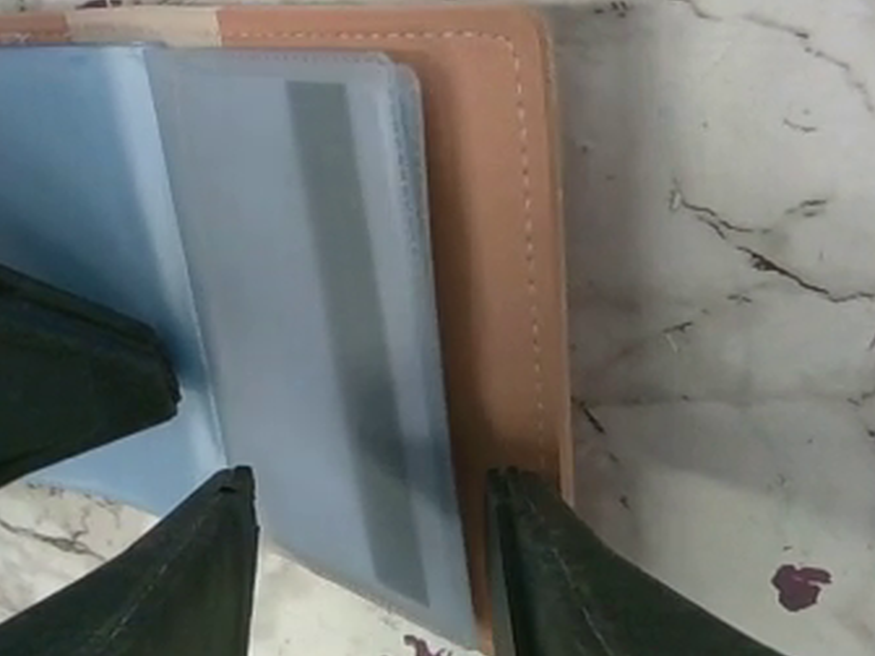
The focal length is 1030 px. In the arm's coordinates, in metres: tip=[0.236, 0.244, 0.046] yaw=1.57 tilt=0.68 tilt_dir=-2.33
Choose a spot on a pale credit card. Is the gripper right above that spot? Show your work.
Pale credit card: at (319, 303)
Where the gripper would land: (409, 467)
Offset right in the image: about -0.017 m
Offset up in the image: about 0.023 m
Image right, in the arm's axes = (cos(yaw), sin(yaw)) = (cos(1.57), sin(1.57)) = (0.001, 1.000)
Image up, in the arm's axes = (-sin(yaw), cos(yaw)) = (-1.000, 0.001)
Move = offset right * image right + offset up * image up = -0.017 * (0.001, 1.000) + 0.023 * (-1.000, 0.001) = (-0.023, -0.017) m
Target = tip + move = (0.236, 0.244) + (-0.023, -0.017) = (0.213, 0.227) m
Distance to move = sqrt((-0.023)^2 + (-0.017)^2) = 0.029 m
Lined up (within 0.02 m)? 0.029 >= 0.02, so no
